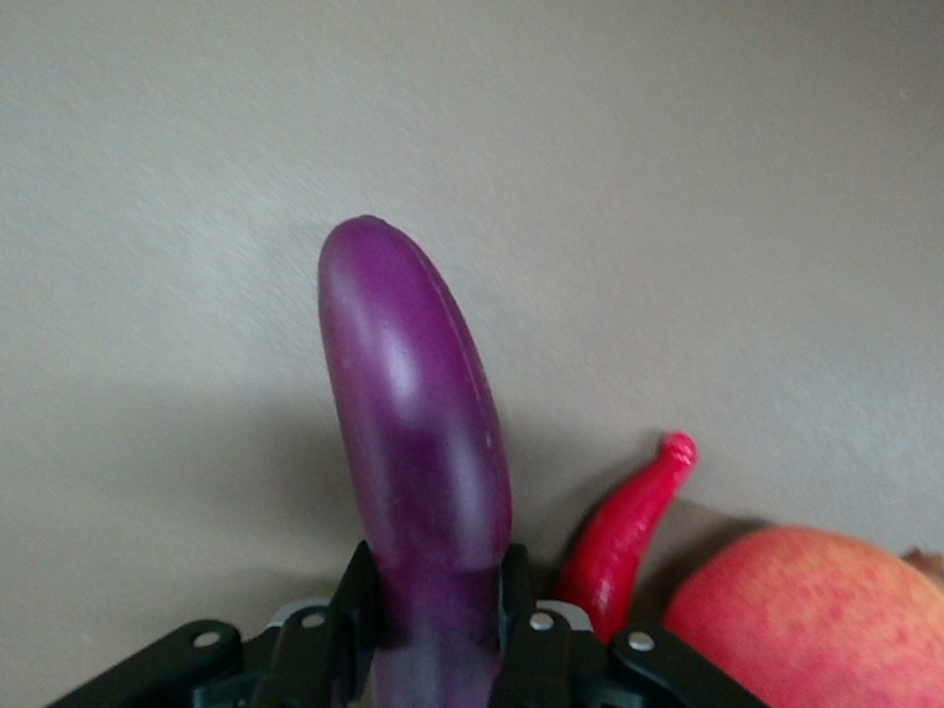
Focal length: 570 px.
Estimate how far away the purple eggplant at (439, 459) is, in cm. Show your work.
Real size ≈ 3.7 cm
Edges: (351, 472), (502, 450)
Size in the image = √((502 - 351)² + (472 - 450)²) = 153 px
Distance from the camera = focal length × real size / size in the image = 570 × 3.7 / 153 = 13.8 cm
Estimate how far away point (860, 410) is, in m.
0.196
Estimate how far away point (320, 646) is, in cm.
10.6
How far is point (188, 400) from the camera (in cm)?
16.1
